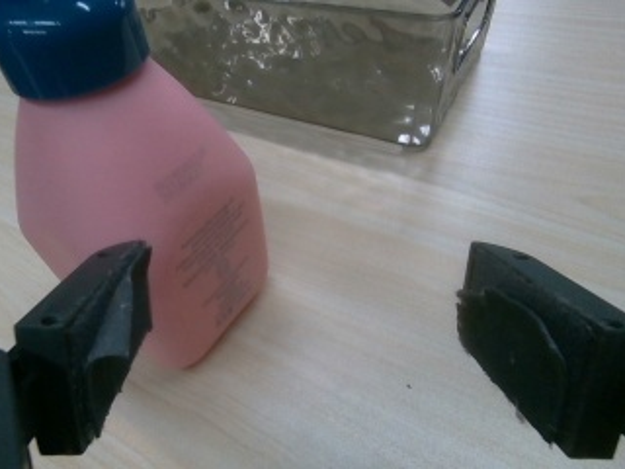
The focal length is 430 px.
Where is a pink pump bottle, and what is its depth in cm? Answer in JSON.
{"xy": [135, 170], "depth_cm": 11.4}
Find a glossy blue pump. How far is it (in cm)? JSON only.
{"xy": [69, 43], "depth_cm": 9.6}
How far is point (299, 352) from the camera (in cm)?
17.3
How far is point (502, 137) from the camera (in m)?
0.253
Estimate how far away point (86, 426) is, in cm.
6.9
